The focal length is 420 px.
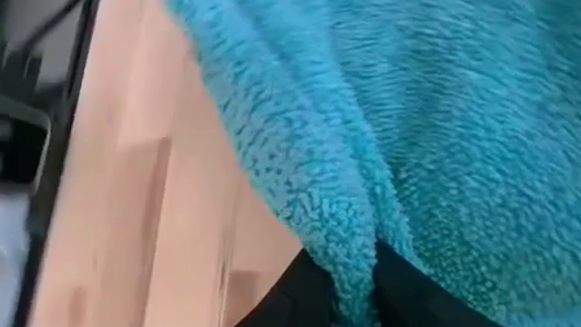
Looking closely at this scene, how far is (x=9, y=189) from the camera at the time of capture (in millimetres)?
221

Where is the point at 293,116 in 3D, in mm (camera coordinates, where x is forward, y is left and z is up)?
(110, -1, 12)

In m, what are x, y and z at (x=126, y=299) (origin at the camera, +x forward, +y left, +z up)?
(0.179, 0.071, -0.058)

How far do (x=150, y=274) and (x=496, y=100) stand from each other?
0.14 meters

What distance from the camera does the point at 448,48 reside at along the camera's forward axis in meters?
0.12

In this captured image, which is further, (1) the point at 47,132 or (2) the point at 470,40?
(1) the point at 47,132

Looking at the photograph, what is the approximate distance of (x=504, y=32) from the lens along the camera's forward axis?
114 mm

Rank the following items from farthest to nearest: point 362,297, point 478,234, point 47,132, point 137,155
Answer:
point 47,132 > point 137,155 > point 478,234 > point 362,297

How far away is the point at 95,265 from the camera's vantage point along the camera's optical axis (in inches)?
7.84

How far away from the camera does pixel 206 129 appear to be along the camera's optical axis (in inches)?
7.00

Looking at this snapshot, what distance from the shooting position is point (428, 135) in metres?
0.12

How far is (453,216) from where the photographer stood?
10.9cm

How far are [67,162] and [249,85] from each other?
0.17 meters

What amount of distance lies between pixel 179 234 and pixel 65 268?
86 millimetres

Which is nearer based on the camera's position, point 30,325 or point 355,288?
point 355,288

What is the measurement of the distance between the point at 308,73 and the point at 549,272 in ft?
0.26

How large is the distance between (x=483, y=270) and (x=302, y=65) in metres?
0.07

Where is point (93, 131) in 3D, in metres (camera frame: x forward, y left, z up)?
(0.233, 0.107, 0.018)

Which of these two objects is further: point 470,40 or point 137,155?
point 137,155

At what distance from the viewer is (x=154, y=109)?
0.20 metres

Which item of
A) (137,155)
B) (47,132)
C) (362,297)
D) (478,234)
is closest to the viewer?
(362,297)

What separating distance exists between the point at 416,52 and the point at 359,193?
0.05m

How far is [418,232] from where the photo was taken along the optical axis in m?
0.11
